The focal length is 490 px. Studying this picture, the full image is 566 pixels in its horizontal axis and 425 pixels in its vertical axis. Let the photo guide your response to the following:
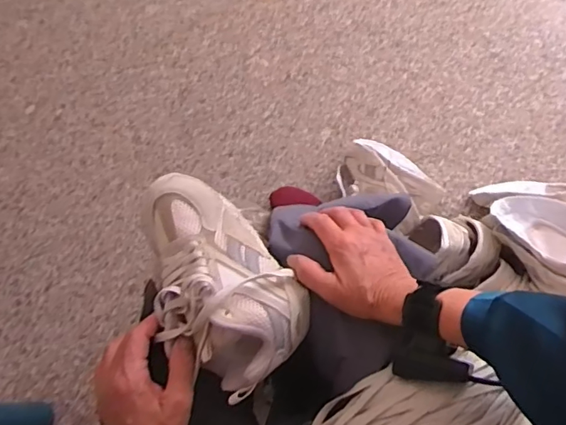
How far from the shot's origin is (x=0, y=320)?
3.615 feet

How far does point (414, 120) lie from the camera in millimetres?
1026

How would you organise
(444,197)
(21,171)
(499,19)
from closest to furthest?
(444,197)
(499,19)
(21,171)

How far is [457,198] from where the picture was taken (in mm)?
953

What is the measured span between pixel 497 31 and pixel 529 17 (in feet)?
0.286

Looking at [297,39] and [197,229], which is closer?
[197,229]

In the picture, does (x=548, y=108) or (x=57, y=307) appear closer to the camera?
(x=548, y=108)

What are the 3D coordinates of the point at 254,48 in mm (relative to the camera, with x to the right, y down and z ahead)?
(-59, -379, 1148)

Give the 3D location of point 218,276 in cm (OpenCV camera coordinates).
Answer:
(-5.6, 5.9, 48.6)

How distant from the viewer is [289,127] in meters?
1.085

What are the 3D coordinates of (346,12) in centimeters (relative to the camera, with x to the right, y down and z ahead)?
(15.3, -47.5, 113.9)

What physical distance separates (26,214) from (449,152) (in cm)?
89.5

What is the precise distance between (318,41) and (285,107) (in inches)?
7.15

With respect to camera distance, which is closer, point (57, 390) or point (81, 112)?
point (57, 390)

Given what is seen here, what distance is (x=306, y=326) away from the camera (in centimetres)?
49.8

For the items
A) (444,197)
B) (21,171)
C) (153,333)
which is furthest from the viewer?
(21,171)

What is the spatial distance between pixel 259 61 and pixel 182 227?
70.9 cm

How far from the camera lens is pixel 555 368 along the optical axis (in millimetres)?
320

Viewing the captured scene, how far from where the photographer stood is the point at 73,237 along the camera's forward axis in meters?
1.110

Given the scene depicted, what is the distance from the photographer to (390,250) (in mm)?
500

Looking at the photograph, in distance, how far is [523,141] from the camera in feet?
3.155

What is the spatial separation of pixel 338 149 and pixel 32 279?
26.33 inches

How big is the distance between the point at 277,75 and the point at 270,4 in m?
0.194
